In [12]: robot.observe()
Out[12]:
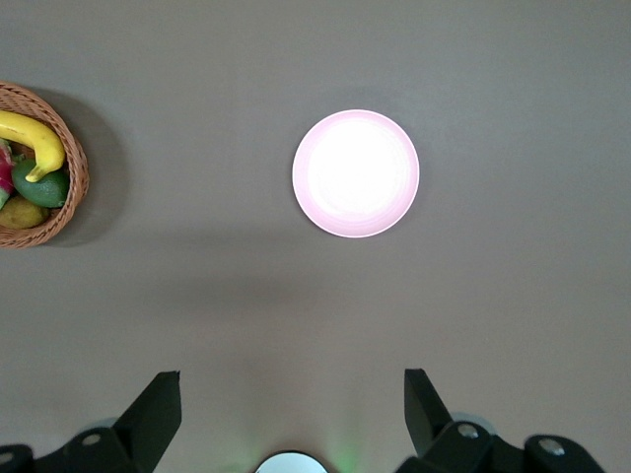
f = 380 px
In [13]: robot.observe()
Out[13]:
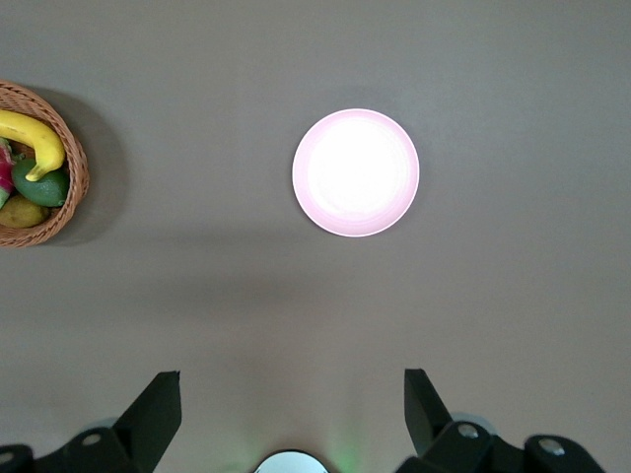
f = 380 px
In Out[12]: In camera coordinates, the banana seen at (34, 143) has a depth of 55 cm.
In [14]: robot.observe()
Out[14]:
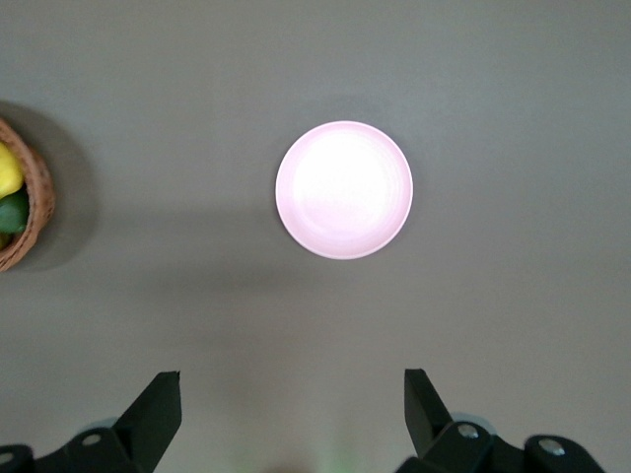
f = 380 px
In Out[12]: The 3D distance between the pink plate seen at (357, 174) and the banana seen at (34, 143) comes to 48 cm.
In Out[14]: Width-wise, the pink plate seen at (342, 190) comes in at 20 cm.
